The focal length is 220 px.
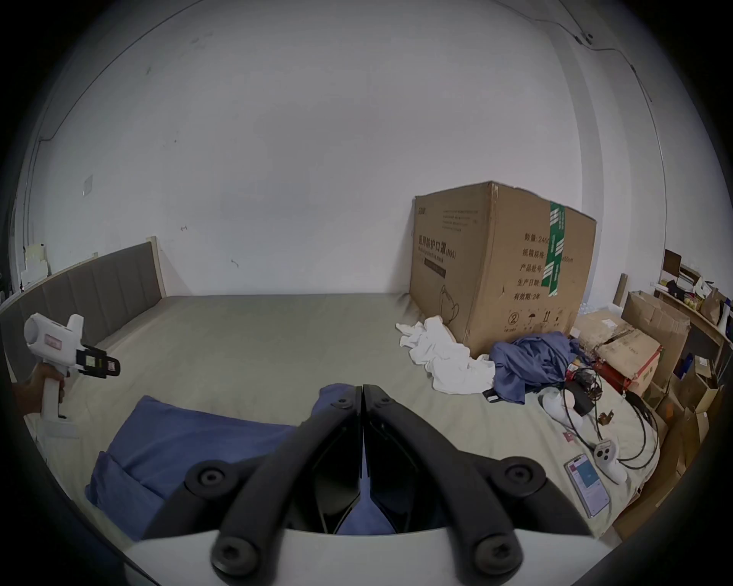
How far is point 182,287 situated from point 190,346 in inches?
28.73

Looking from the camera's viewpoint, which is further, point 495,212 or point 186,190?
point 186,190

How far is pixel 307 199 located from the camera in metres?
0.95

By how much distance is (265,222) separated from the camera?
963 millimetres

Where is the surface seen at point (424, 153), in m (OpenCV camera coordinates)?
(0.284, -0.689, 0.904)

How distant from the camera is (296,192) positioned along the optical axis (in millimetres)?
930

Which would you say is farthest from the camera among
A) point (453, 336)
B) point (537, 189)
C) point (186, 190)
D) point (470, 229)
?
point (537, 189)

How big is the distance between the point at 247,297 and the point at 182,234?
22.49 inches

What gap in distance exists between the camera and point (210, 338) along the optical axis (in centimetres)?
62.6

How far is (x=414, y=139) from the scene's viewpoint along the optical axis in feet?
2.87

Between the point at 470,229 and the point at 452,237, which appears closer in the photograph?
the point at 470,229

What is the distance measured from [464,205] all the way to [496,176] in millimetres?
718

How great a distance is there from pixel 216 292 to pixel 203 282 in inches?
4.11

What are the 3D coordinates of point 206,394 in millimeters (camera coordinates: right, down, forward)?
(-391, 247, 398)

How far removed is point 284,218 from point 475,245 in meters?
0.85

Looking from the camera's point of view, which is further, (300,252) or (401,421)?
(300,252)

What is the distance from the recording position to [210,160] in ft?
2.64

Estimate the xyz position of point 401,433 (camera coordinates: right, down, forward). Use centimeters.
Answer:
(1.2, 4.9, 6.5)

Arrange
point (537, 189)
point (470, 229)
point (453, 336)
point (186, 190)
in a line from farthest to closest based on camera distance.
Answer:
point (537, 189) > point (186, 190) > point (453, 336) > point (470, 229)

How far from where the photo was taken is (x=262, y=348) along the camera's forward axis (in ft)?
2.02

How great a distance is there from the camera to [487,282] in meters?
0.49

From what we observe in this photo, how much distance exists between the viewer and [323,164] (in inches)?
35.23

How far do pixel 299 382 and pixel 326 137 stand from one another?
1021 millimetres
